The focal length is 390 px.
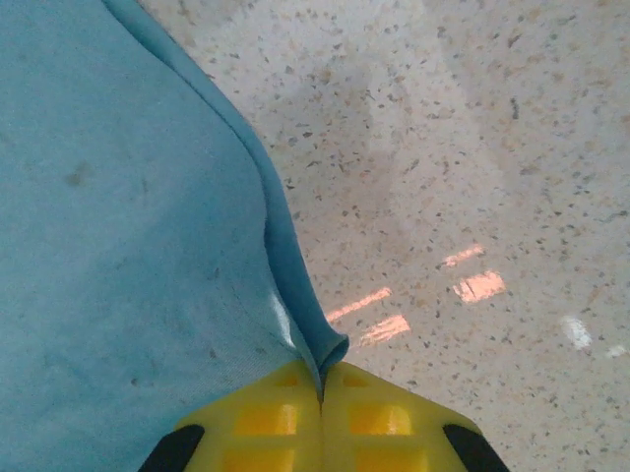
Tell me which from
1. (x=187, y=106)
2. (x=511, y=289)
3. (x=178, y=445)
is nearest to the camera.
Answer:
(x=178, y=445)

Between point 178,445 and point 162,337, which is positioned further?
point 162,337

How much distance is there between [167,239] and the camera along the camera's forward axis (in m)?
0.164

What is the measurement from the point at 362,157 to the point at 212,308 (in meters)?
0.093

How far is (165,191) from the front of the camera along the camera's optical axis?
15.8 centimetres

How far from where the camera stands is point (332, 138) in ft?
0.500

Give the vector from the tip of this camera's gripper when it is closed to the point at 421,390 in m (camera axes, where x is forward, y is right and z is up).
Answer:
(0.099, 0.051, -0.041)

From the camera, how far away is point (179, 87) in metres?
0.145

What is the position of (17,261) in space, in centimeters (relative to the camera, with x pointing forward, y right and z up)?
(17.3, -13.6, -1.0)

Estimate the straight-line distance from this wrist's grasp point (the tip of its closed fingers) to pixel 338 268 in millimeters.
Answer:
82

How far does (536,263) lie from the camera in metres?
0.167

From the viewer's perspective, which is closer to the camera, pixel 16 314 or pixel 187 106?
pixel 187 106

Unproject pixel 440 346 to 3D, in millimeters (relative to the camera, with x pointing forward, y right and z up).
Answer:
(183, 59, -51)

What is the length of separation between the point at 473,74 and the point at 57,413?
0.253 metres

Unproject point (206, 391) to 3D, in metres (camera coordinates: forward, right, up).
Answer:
(0.186, -0.054, -0.074)

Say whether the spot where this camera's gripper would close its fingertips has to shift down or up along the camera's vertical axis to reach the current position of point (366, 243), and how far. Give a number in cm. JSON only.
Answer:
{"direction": "up", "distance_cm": 3.3}

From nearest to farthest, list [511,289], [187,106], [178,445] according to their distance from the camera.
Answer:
[178,445] → [187,106] → [511,289]

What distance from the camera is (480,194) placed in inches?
6.20

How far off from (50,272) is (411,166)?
0.167 meters

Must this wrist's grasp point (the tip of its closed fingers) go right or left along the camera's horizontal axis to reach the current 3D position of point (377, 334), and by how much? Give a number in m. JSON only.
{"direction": "right", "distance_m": 0.027}

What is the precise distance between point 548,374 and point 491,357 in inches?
1.20

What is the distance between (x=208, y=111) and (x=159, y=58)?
25mm

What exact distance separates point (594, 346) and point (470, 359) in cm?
5.8

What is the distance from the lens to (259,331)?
0.172m

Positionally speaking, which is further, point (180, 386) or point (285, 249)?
point (180, 386)

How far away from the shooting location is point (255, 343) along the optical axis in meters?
0.174

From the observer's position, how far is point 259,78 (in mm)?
146
